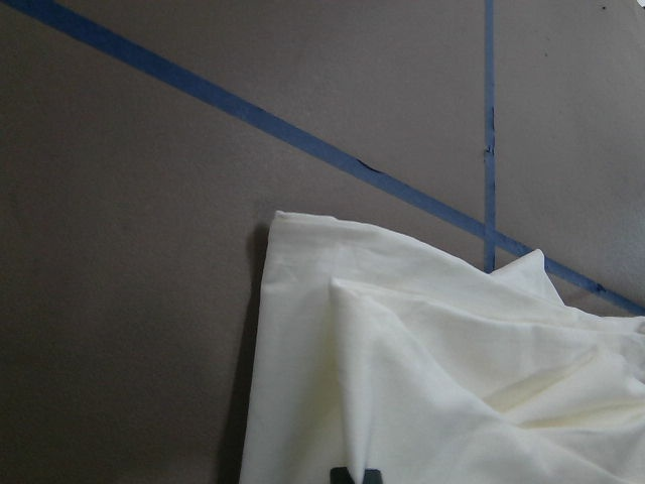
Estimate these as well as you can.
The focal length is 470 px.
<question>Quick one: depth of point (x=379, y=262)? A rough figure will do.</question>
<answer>8 in or so.</answer>
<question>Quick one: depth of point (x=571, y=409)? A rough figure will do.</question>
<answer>11 in or so.</answer>
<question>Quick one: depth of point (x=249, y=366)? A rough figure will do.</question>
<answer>7 in or so.</answer>
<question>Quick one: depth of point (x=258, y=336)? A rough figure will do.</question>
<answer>7 in or so.</answer>
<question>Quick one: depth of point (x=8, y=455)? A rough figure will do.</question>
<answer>5 in or so.</answer>
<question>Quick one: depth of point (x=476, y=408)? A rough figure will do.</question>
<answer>9 in or so.</answer>
